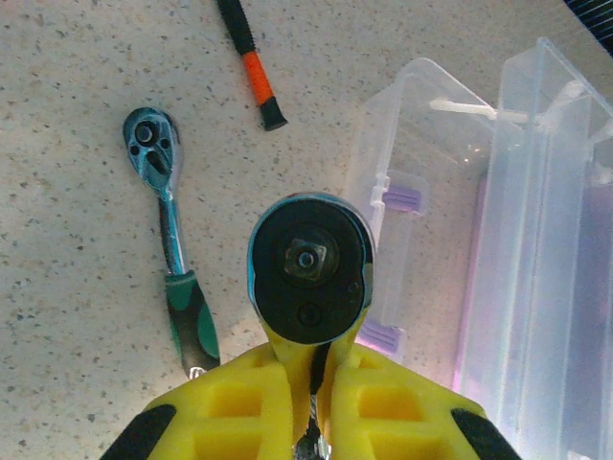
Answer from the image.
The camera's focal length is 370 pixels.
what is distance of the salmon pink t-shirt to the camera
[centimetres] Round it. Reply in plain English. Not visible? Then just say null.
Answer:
null
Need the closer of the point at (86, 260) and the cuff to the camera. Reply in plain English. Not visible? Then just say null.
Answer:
null
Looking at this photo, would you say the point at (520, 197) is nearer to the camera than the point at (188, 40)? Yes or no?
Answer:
Yes.
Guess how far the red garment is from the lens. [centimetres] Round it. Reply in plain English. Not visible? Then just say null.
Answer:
null
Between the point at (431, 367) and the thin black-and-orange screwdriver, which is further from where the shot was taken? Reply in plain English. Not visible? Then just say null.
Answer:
Depth comparison of the thin black-and-orange screwdriver and the point at (431, 367): the farther is the point at (431, 367).
